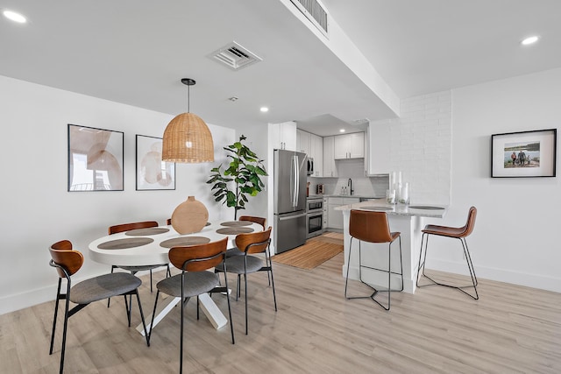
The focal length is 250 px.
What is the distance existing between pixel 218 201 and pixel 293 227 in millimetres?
1496

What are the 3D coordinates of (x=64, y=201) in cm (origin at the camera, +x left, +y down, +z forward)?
(244, 16, 279)

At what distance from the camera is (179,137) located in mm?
2186

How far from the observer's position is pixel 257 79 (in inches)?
98.6

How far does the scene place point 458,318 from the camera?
2.26m

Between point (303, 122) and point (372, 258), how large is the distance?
3.05m

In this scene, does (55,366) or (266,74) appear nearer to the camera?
(55,366)

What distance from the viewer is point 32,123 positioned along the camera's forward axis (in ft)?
8.48

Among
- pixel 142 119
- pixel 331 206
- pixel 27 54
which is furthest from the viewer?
pixel 331 206

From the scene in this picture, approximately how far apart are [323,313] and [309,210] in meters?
3.23

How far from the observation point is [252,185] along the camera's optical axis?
13.9 feet

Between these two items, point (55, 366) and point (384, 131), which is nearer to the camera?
point (55, 366)

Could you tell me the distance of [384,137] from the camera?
13.4ft

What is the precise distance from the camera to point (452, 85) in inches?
129

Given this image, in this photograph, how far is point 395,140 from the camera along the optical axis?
3949mm

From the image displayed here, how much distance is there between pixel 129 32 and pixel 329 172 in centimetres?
541

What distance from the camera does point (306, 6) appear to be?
1.55m

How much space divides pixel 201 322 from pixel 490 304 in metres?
2.88

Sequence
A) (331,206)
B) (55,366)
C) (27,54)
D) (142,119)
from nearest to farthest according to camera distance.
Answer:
1. (55,366)
2. (27,54)
3. (142,119)
4. (331,206)

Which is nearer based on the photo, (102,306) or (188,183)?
(102,306)

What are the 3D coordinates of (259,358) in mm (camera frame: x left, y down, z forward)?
(154, 1236, 1775)

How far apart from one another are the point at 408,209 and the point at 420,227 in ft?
1.96

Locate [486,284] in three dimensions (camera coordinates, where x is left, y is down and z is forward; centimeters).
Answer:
(-253, 119, 303)
